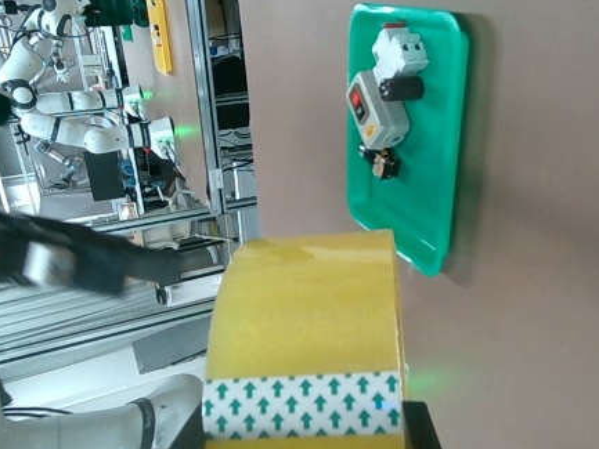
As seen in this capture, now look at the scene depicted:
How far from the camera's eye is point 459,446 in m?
0.774

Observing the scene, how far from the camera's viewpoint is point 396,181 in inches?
30.90

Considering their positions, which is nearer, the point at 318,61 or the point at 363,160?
the point at 363,160

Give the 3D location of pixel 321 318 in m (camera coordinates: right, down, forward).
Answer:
(0.006, 0.025, 0.142)

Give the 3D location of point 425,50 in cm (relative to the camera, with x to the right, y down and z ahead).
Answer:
(15.7, -21.7, 65.5)

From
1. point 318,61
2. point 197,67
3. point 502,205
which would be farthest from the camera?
point 197,67

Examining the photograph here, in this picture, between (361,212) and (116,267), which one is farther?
(361,212)

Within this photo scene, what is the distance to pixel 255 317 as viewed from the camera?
0.147 m

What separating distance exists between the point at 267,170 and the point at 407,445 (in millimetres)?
1298

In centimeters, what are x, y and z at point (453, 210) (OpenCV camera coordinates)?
(20.0, -1.8, 68.2)

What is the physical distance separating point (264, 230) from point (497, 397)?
967mm

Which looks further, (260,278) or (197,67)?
(197,67)

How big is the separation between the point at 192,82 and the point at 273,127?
35.72 inches

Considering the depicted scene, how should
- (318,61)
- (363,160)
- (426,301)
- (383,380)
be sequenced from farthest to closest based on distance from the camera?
(318,61) → (363,160) → (426,301) → (383,380)

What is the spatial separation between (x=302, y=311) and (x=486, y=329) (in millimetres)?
581

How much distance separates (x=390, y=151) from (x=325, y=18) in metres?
0.308

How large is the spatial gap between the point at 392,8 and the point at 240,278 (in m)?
0.616

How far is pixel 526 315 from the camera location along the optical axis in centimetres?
58.8

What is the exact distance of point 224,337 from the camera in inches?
5.69

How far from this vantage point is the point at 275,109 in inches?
49.61

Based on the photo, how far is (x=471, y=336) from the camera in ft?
2.282

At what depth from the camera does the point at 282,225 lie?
1.369m

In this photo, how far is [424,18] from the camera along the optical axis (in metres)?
0.632
